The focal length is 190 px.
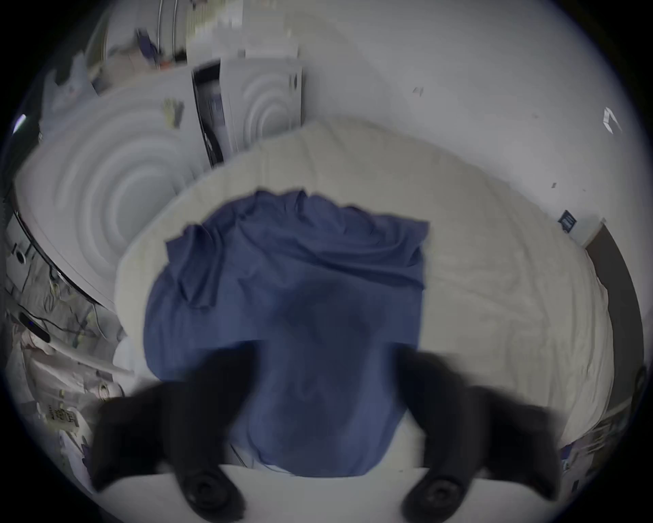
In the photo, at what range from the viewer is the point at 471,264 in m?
0.28

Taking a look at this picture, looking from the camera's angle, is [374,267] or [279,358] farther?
[374,267]

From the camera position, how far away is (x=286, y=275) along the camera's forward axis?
21.9 cm

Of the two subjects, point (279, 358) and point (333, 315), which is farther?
point (333, 315)

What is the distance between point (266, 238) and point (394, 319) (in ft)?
0.61

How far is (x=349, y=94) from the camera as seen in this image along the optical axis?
78.0 centimetres

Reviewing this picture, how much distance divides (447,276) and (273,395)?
28.2 centimetres

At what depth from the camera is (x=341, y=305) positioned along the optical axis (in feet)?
0.69

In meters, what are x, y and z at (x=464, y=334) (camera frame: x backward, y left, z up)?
(-0.210, -0.189, -0.099)

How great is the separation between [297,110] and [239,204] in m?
0.88

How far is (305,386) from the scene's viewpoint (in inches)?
6.71

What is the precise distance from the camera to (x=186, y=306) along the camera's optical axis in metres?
0.20

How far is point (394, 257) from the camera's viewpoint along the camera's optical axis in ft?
0.82

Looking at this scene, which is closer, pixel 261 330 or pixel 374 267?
pixel 261 330

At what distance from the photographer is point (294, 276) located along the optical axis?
0.22 meters

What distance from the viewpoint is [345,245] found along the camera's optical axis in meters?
0.25

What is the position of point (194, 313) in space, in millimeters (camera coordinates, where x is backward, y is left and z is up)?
(-193, 160, -62)

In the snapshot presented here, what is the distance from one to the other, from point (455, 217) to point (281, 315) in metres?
0.38

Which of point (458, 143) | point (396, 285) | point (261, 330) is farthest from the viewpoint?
point (458, 143)

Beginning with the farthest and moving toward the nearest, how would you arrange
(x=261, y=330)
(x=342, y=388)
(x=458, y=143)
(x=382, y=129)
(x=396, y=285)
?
(x=458, y=143), (x=382, y=129), (x=396, y=285), (x=261, y=330), (x=342, y=388)

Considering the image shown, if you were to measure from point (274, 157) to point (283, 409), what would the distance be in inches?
18.71

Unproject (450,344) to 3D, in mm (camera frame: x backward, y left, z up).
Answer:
(-203, -161, -106)

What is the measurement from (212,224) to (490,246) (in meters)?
0.51
